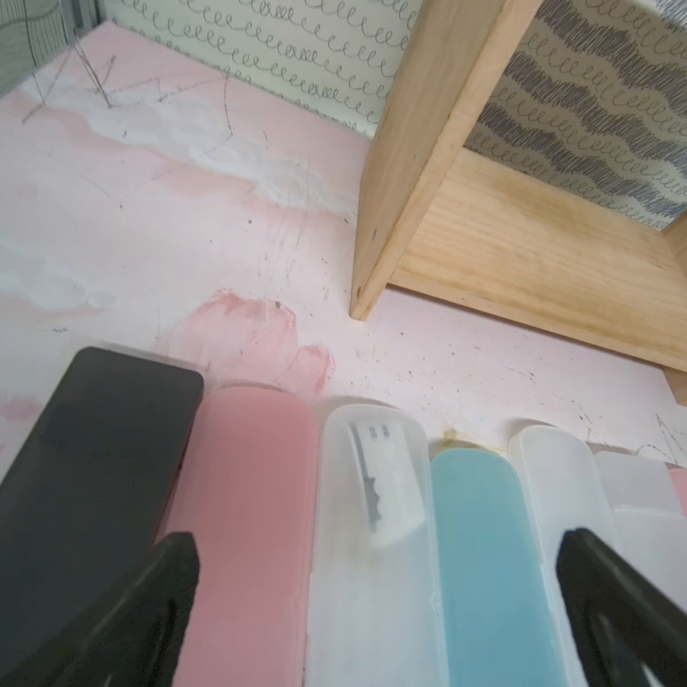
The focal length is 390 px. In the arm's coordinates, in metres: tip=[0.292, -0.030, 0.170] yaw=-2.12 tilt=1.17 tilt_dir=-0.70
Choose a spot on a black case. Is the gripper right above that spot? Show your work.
Black case: at (55, 511)
Going straight down, the gripper lands at: (289, 609)
Offset right in the picture: about -0.113 m
Offset up in the picture: about 0.031 m
Picture right, in the arm's axes = (cos(yaw), sin(yaw)) = (cos(-2.12), sin(-2.12)) = (-0.522, -0.853)
Picture up, in the arm's axes = (-sin(yaw), cos(yaw)) = (0.853, -0.522)
Move = offset right * picture right + offset up * picture up = -0.113 * (-0.522, -0.853) + 0.031 * (0.853, -0.522) = (0.085, 0.080) m
Goal = tip + move = (0.292, -0.030) + (0.085, 0.080) = (0.377, 0.050) m
Distance to move = sqrt(0.085^2 + 0.080^2) = 0.117 m
Lined up (within 0.02 m)? 0.117 >= 0.02, so no
